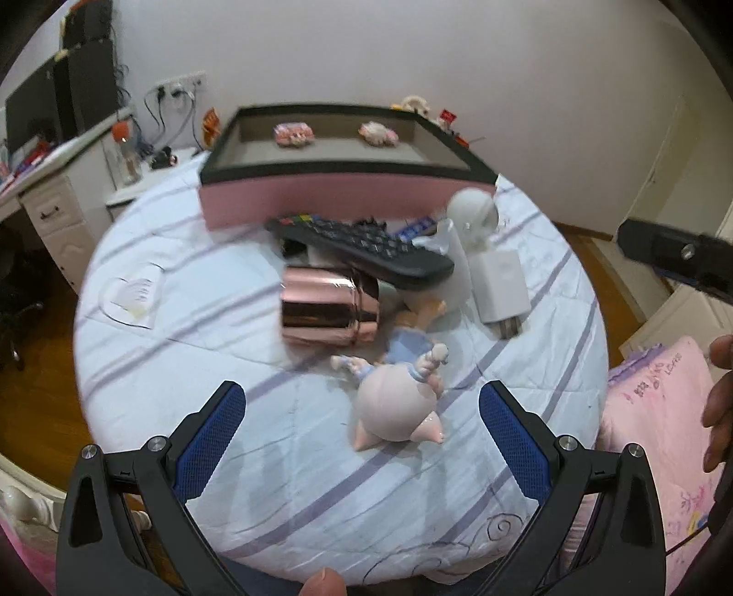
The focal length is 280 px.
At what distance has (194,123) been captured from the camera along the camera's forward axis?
0.874m

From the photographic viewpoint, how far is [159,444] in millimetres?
61

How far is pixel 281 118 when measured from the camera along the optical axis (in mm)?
343

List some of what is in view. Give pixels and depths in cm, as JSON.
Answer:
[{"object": "white charger", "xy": [499, 284], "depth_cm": 18.3}, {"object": "black remote", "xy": [361, 247], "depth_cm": 15.5}, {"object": "pig figurine", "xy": [398, 404], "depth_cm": 11.7}, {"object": "shiny pink cup", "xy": [328, 312], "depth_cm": 14.2}, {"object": "white striped bed", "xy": [183, 366], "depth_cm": 14.2}, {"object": "pink box", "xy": [320, 201], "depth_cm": 22.7}]

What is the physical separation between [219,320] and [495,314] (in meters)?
0.186

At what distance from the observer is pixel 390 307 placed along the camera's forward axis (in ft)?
0.628

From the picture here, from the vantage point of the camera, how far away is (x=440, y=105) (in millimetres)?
1043

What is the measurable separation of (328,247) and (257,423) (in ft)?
0.347

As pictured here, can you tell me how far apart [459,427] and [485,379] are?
1.50 inches

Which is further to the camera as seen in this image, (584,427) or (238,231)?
(238,231)

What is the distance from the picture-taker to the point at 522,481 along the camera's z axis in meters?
0.064

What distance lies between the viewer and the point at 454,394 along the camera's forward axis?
15.5 cm

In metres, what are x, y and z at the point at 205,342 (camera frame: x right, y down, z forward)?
(-0.095, 0.025, 0.154)

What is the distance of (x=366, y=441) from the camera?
130 millimetres

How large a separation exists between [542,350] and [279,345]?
0.189 m

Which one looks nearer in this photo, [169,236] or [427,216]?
[169,236]

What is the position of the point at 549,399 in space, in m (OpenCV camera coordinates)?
(0.132, 0.068, 0.155)

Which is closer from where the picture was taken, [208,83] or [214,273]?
[214,273]
